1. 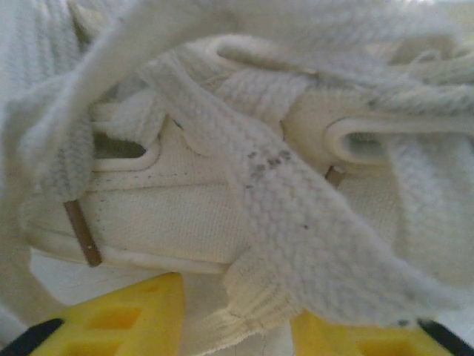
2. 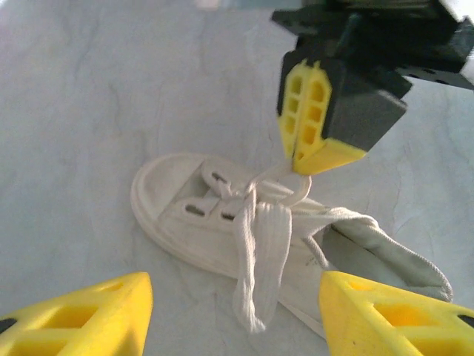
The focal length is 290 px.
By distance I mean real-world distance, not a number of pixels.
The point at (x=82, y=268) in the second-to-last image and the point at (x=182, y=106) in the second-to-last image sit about 8.6cm from each other.
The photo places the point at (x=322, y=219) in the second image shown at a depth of 17.6cm.
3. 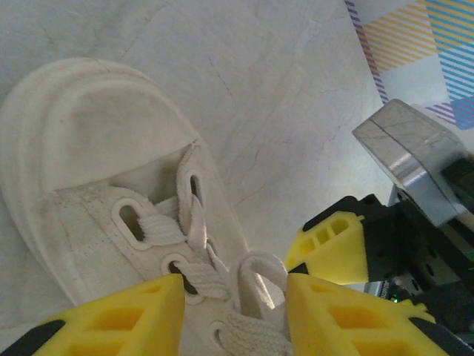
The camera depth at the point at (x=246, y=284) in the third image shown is 10.8cm.
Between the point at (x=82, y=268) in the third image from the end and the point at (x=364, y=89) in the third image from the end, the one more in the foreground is the point at (x=364, y=89) in the third image from the end.
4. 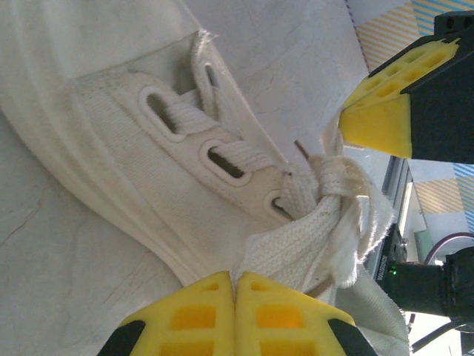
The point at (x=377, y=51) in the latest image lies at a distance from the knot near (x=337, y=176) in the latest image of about 53.3cm.
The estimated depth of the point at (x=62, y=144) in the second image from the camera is 32.9cm.
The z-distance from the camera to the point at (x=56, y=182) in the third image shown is 10.4cm.
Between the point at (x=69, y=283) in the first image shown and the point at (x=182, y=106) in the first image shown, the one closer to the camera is the point at (x=182, y=106) in the first image shown.
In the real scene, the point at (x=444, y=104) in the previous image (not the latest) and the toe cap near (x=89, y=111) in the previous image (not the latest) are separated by 57.2cm, point to point.
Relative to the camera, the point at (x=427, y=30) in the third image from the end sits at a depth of 12.6cm.
